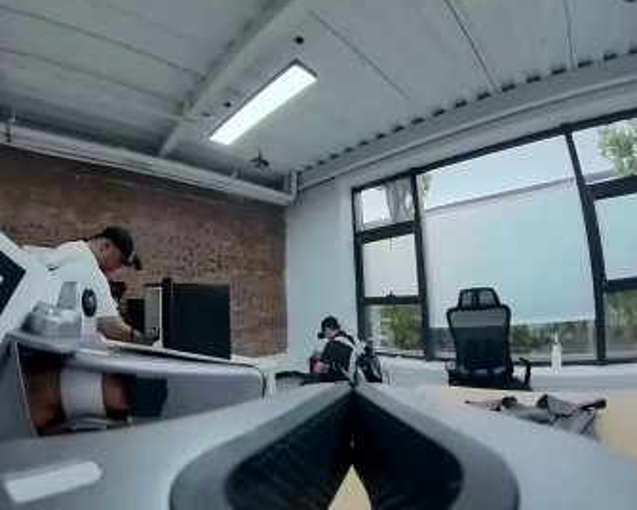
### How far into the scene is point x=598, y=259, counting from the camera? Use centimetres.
170.2cm

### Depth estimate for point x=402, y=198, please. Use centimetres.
322.4cm

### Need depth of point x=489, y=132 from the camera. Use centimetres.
220.8cm

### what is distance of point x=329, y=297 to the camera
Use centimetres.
355.0cm

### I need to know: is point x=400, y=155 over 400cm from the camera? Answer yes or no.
no

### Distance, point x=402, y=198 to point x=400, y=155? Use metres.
0.543m

